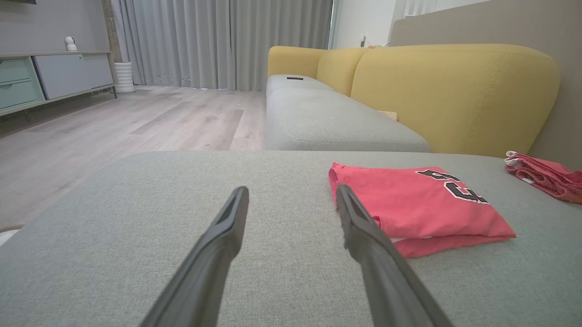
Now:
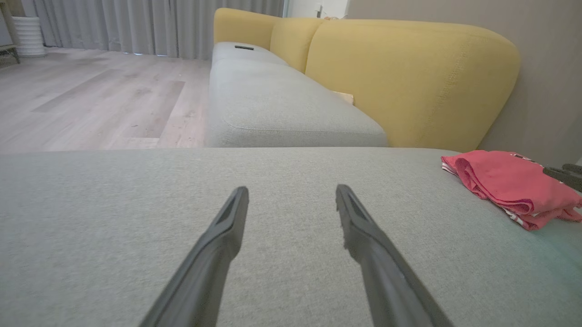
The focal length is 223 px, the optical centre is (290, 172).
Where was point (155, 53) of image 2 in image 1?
[218, 88]
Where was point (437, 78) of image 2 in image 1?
[475, 92]
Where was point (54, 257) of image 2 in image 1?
[212, 195]
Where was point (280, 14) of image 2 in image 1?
[325, 47]
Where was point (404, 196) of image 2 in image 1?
hidden
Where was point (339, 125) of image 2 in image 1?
[384, 136]
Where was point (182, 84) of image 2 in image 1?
[241, 111]
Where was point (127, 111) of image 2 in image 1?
[200, 134]
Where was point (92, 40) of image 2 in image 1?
[168, 79]
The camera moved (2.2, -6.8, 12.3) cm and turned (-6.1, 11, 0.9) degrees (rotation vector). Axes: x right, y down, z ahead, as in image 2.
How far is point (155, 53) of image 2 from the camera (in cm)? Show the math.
In image 1: (218, 88)
Lens distortion: small
Corrected for the turn = (218, 88) rotated by (6.1, -11, -0.9) degrees = (160, 52)
Disparity in x = 160 - 155 = 5 px, too small to triangulate
Depth by eye ≈ 305.7 cm
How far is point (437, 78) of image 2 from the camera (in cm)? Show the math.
In image 1: (475, 92)
Lens distortion: too large to triangulate
Depth by eye ≈ 62.0 cm
